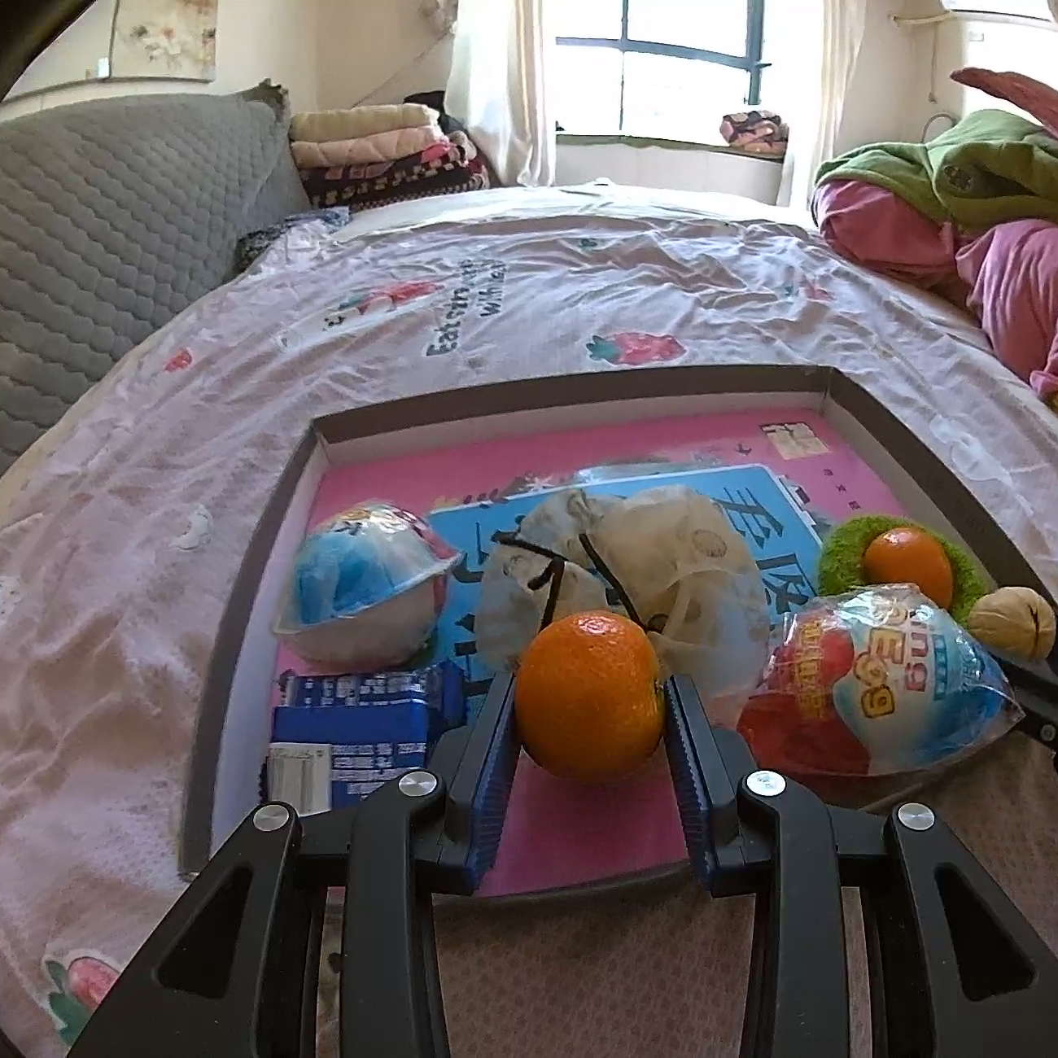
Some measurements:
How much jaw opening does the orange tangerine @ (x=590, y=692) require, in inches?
I'd estimate 1.2 inches.

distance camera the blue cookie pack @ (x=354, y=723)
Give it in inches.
Somewhere near 4.7 inches.

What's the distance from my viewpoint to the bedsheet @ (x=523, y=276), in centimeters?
The bedsheet @ (x=523, y=276) sits about 45.3 centimeters away.

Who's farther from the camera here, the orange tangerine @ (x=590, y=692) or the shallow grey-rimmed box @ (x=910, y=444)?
The shallow grey-rimmed box is the farther one.

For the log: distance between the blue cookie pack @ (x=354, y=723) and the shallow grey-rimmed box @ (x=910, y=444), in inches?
Approximately 10.5 inches.

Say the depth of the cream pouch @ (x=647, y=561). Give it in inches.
5.3 inches from the camera.

